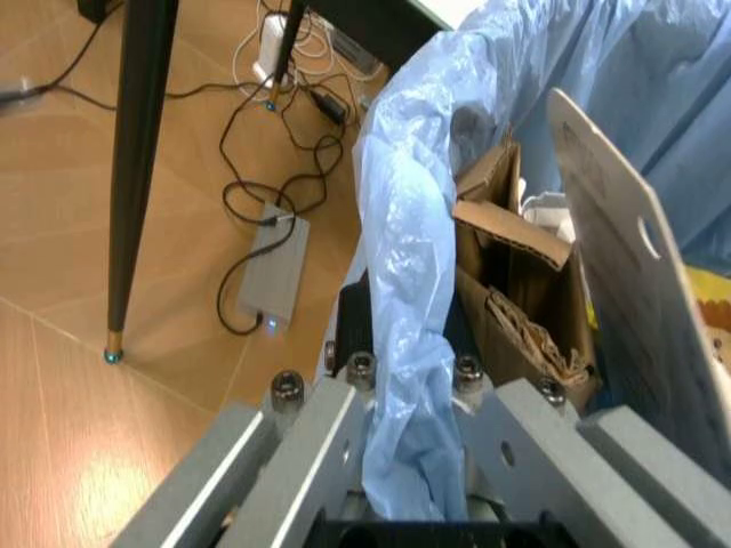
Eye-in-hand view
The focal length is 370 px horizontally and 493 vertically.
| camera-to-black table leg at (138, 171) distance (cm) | 46.9 |
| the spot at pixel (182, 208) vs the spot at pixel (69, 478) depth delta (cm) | 30.5 |
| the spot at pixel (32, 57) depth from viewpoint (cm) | 95.7 |
